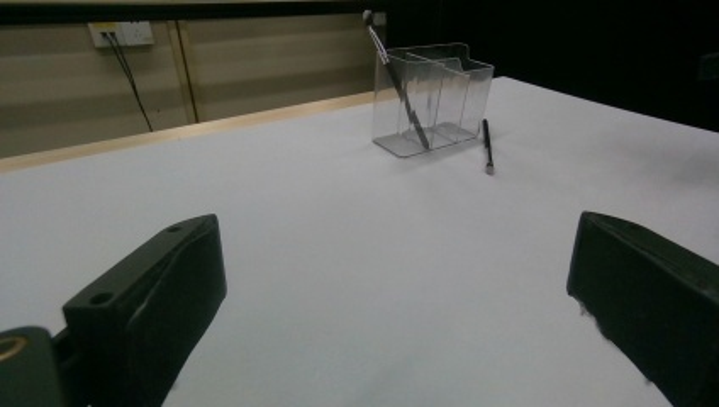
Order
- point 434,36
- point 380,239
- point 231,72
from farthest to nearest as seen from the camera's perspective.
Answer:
point 231,72, point 434,36, point 380,239

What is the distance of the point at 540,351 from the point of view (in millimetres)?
203

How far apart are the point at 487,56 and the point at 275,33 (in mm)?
837

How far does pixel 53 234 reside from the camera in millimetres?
269

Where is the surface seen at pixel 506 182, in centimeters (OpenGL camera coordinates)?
(14.6, 2.2, -36.6)

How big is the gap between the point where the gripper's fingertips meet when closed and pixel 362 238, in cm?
16.9

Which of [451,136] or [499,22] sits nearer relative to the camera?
[451,136]

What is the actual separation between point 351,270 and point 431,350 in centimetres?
7.6

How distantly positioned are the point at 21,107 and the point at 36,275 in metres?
1.239

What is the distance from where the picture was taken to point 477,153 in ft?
1.375

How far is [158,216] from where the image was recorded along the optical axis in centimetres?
29.3

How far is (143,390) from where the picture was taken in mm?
60

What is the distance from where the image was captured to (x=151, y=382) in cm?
6.2

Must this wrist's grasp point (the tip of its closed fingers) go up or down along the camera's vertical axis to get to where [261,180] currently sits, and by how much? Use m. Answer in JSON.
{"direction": "up", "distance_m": 0.030}

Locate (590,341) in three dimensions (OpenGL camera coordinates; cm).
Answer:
(13.3, -7.9, -21.0)

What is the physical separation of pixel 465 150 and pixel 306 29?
136.1cm

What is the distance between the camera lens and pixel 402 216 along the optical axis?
30.8 centimetres

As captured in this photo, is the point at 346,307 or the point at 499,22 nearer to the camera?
the point at 346,307

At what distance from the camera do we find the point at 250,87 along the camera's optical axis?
152.6 cm

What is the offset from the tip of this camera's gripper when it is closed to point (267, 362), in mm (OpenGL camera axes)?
(-58, -75, -78)

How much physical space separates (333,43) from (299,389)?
1.693m

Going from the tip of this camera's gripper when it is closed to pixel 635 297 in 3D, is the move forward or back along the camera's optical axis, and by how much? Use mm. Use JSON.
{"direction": "back", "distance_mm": 42}

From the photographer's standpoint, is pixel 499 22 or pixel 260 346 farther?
pixel 499 22

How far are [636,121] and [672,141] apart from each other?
0.069 meters

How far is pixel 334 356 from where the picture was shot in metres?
0.196

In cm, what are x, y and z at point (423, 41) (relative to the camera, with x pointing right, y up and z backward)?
(23.3, 60.3, -136.0)

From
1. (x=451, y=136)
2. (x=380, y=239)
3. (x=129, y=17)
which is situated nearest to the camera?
(x=380, y=239)
